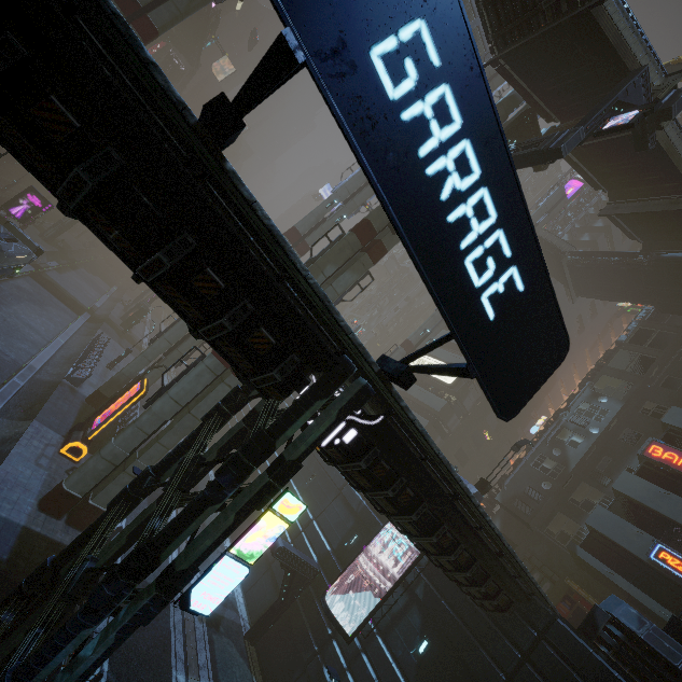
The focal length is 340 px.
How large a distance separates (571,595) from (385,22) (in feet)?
101

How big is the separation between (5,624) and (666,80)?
1253 inches

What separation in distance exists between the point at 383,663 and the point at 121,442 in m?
14.5

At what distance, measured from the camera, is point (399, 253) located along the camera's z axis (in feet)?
242

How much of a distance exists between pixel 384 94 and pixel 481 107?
1428 millimetres

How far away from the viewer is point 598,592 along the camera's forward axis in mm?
21686

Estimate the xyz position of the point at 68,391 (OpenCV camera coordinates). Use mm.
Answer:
(-17905, 3333, 22602)

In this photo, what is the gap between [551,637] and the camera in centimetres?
1239

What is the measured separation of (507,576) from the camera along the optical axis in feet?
39.4

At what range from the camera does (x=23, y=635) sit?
8.31 meters

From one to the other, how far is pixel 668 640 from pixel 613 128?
732 inches

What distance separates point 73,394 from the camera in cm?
2284

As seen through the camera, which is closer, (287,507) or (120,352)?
(287,507)

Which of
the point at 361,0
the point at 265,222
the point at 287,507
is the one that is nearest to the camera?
the point at 361,0

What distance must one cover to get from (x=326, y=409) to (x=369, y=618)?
13589 millimetres

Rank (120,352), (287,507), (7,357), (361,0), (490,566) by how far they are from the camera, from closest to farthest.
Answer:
(361,0), (287,507), (490,566), (7,357), (120,352)

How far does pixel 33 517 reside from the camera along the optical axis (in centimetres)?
1353

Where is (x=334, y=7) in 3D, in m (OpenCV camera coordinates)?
(-0.06, -3.15, 3.26)

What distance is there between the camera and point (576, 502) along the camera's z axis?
25.8m

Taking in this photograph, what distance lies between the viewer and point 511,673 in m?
12.4

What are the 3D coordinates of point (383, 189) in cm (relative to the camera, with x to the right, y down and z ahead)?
(48, -173, 393)

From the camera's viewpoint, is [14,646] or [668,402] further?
[668,402]

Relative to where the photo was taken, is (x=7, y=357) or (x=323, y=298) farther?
(x=7, y=357)
